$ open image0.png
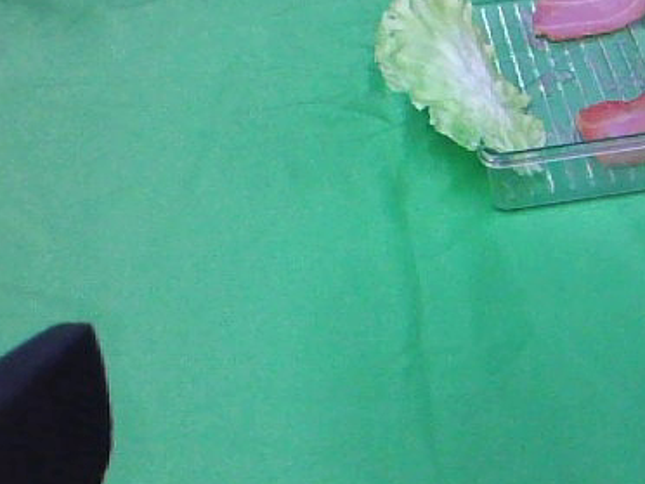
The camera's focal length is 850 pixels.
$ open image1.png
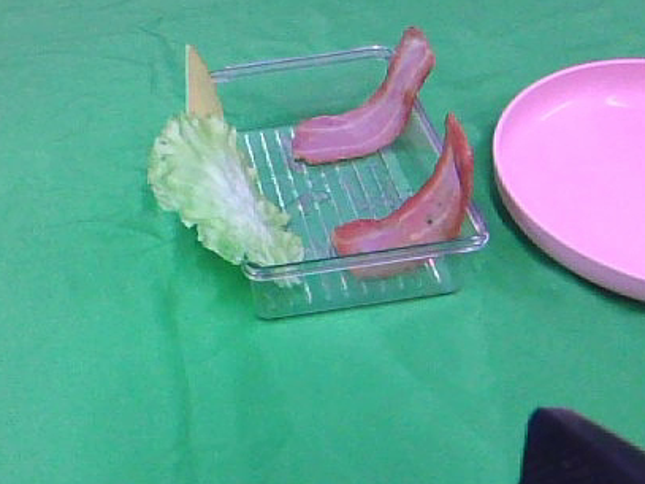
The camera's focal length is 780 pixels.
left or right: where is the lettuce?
left
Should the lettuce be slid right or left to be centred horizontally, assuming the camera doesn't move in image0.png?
left
